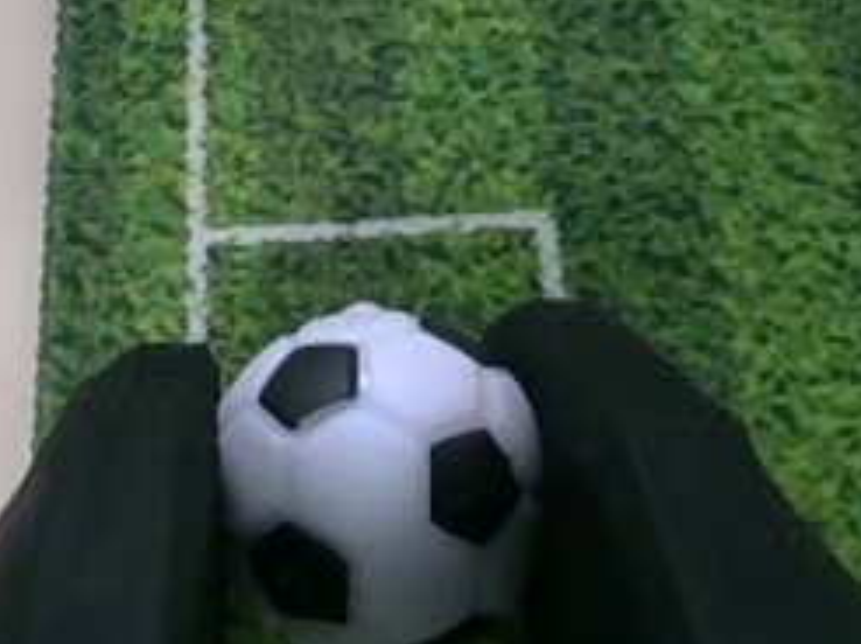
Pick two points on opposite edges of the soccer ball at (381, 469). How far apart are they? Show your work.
Actual span ≈ 2.1 cm
Opposite edges: (330, 316), (438, 638)
Span in pixels = √((438 − 330)² + (638 − 316)²) = 340 px
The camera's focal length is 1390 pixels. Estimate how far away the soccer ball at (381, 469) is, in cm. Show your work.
Distance from the camera = focal length × actual span ÷ span in pixels = 1390 × 2.1 ÷ 340 = 8.6 cm
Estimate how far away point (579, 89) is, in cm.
12.4
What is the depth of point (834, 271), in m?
0.114
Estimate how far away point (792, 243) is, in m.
0.116
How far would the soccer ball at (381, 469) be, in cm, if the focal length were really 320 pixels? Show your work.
Distance from the camera = focal length × actual span ÷ span in pixels = 320 × 2.1 ÷ 340 = 2.0 cm
